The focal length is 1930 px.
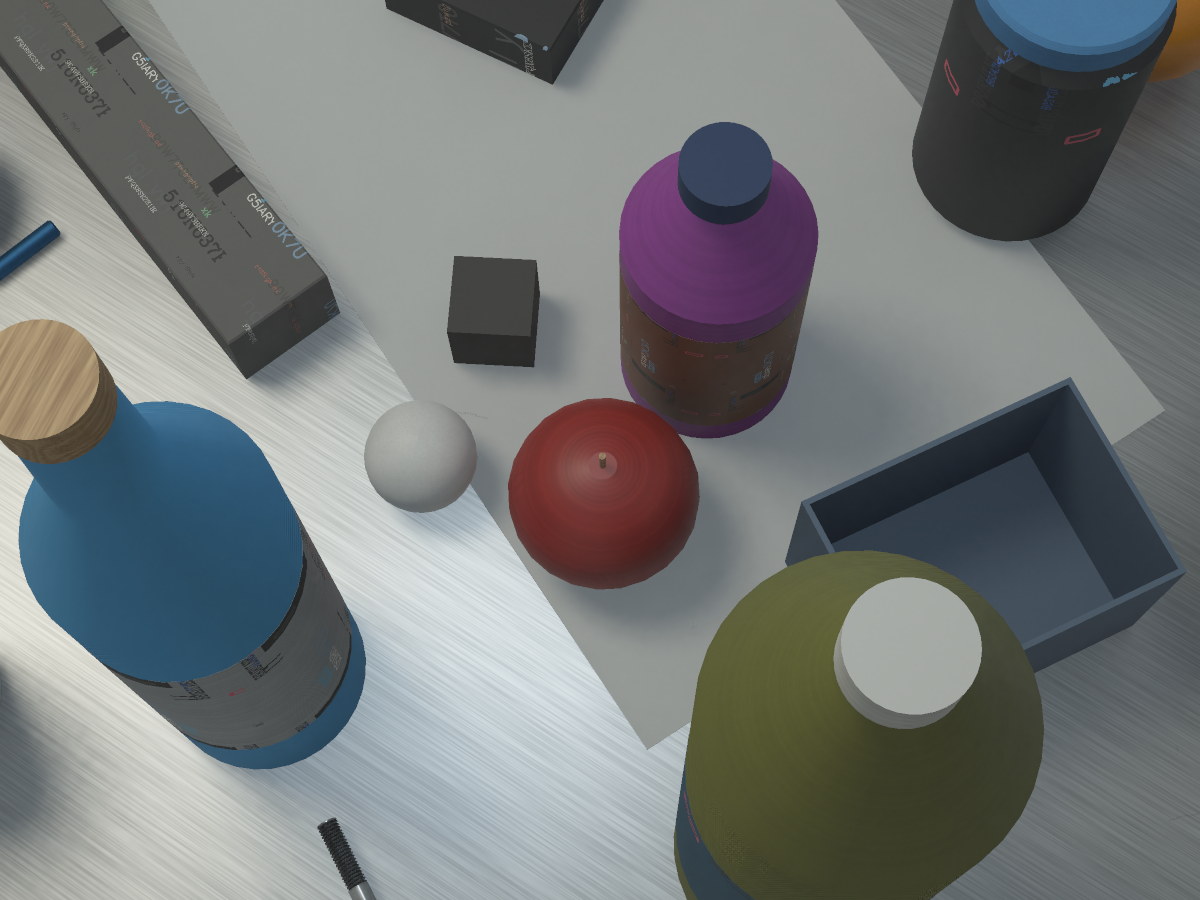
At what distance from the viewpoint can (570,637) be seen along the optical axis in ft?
2.405

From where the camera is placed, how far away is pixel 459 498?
29.61 inches

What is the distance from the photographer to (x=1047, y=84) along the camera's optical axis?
0.664 metres

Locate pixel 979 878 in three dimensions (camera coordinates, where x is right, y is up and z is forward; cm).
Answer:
(13.8, -15.5, 70.1)

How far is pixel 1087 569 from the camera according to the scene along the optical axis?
73.5 cm

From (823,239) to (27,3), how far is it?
337 mm

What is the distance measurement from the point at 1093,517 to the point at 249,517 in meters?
0.331

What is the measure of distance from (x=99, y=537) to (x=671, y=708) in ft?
0.915

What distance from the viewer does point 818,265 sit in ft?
2.565

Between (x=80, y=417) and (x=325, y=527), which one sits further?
(x=325, y=527)

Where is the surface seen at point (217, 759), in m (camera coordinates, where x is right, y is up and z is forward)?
(-0.142, -0.115, 0.717)

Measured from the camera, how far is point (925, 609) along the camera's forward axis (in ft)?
1.362

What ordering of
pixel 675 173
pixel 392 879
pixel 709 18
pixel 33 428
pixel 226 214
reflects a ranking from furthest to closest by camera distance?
pixel 709 18
pixel 226 214
pixel 392 879
pixel 675 173
pixel 33 428

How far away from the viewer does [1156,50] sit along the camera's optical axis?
0.667 m

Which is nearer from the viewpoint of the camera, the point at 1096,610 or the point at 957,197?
the point at 1096,610

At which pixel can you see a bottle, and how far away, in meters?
(175, 557), 0.519 meters

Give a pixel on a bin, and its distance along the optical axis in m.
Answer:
(1013,522), 0.742 m

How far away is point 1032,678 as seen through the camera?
1.597 feet

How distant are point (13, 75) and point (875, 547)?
396 millimetres
